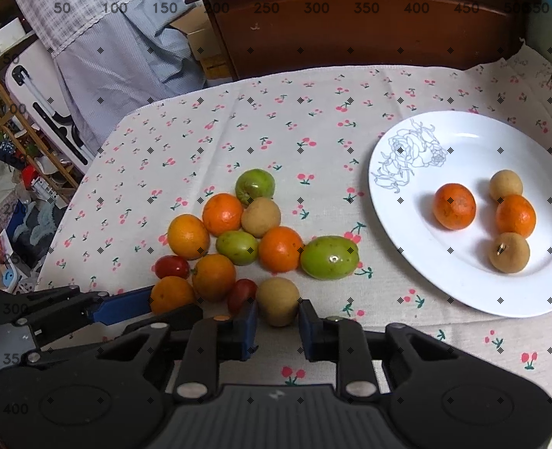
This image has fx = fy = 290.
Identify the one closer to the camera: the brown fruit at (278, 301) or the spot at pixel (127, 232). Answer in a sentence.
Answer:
Checking the brown fruit at (278, 301) against the spot at pixel (127, 232), the one with less depth is the brown fruit at (278, 301).
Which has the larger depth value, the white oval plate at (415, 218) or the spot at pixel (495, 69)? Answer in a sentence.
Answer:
Seen from the camera, of the white oval plate at (415, 218) and the spot at pixel (495, 69) the further one is the spot at pixel (495, 69).
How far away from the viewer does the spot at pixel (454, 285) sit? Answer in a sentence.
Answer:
From the viewpoint of this photo, the spot at pixel (454, 285) is 5.7 inches away.
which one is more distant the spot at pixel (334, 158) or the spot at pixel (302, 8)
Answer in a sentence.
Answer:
Ranking the spot at pixel (334, 158) and the spot at pixel (302, 8) by depth, the farther comes out as the spot at pixel (302, 8).
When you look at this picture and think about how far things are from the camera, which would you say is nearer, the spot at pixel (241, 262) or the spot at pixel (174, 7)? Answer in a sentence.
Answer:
Of the spot at pixel (241, 262) and the spot at pixel (174, 7), the one in front from the camera's view is the spot at pixel (241, 262).
